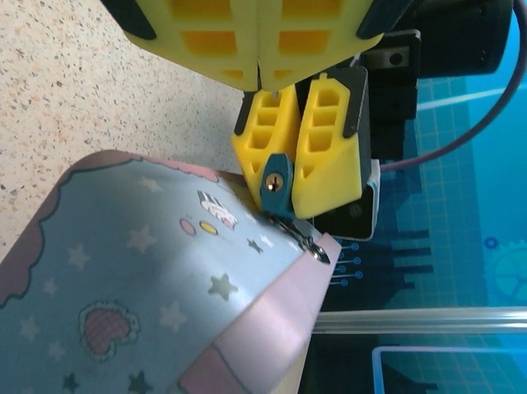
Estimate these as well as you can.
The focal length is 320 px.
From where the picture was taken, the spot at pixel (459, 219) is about seventy-three centimetres away.
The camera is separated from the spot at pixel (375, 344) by seventy-four centimetres.
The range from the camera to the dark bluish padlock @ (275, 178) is thirteen centimetres.
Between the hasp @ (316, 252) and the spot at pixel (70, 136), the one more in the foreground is the hasp @ (316, 252).
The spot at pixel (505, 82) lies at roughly sixty-six centimetres from the camera.
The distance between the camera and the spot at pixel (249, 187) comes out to fourteen centimetres.
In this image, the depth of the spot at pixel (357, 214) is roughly twenty-two centimetres.
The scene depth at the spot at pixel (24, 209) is sixteen centimetres.
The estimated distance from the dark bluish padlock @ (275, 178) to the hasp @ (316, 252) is four centimetres.
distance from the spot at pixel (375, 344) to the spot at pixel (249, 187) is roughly seventy-five centimetres
